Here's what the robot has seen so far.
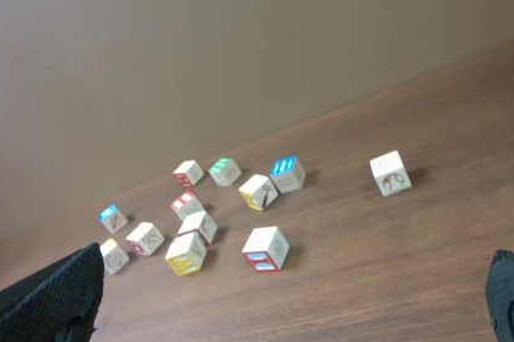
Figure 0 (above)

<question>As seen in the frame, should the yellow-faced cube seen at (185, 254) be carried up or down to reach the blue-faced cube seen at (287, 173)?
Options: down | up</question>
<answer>up</answer>
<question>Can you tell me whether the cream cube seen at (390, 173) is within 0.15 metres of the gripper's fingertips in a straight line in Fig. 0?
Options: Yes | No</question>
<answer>No</answer>
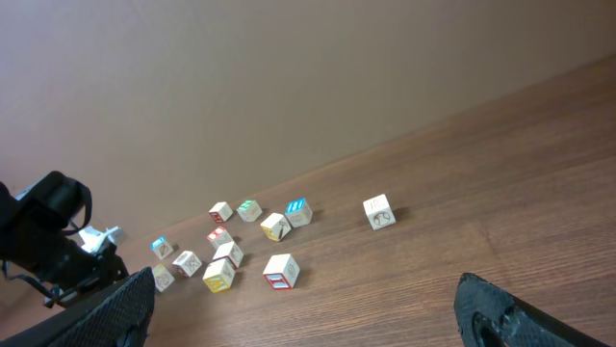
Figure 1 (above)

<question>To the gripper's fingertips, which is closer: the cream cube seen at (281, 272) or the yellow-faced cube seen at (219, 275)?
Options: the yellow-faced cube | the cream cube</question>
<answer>the cream cube</answer>
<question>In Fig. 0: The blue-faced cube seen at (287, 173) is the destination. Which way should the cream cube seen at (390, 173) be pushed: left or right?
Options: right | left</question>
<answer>left</answer>
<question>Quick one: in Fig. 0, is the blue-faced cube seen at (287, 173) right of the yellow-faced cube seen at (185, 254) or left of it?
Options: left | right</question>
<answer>right</answer>
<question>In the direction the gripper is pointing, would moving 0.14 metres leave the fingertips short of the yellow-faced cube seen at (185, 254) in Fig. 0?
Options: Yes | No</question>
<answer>Yes</answer>
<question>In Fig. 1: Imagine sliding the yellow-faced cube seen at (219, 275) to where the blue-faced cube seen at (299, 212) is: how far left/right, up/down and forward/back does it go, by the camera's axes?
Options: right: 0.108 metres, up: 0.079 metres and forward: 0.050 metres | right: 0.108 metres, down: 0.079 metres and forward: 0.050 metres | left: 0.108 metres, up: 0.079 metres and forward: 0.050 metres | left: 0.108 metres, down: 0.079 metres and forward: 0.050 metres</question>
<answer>right: 0.108 metres, up: 0.079 metres and forward: 0.050 metres</answer>
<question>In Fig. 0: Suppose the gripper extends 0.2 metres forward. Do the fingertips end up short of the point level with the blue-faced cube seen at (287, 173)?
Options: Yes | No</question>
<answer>Yes</answer>
